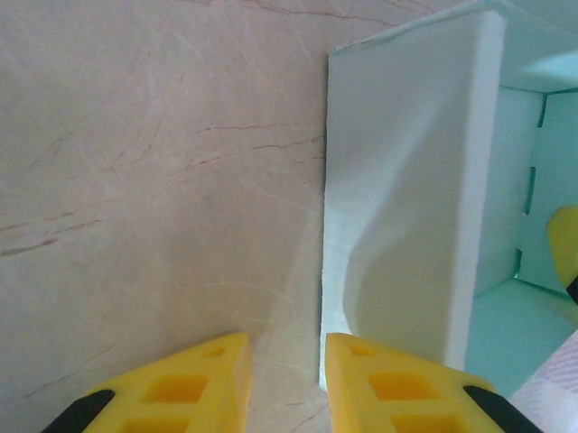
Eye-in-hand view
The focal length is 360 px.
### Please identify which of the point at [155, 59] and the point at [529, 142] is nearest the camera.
the point at [155, 59]

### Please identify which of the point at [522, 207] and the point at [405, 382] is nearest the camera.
the point at [405, 382]

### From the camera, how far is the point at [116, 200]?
about 68 mm

